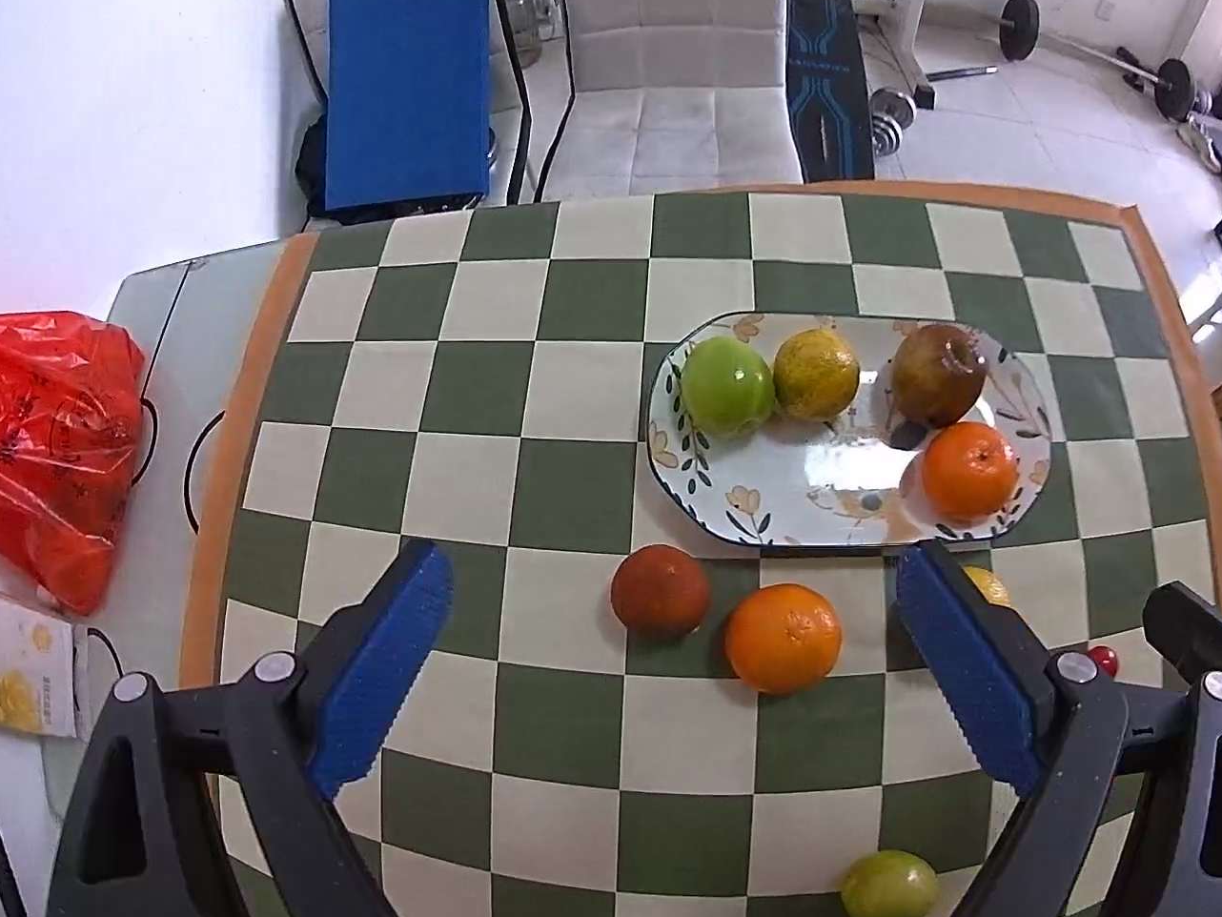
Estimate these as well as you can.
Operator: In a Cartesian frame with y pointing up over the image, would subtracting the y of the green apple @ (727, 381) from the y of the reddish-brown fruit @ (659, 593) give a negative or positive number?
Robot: negative
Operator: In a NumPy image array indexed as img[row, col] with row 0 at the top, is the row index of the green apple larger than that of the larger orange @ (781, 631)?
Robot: no
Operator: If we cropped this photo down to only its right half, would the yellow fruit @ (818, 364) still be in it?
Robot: yes
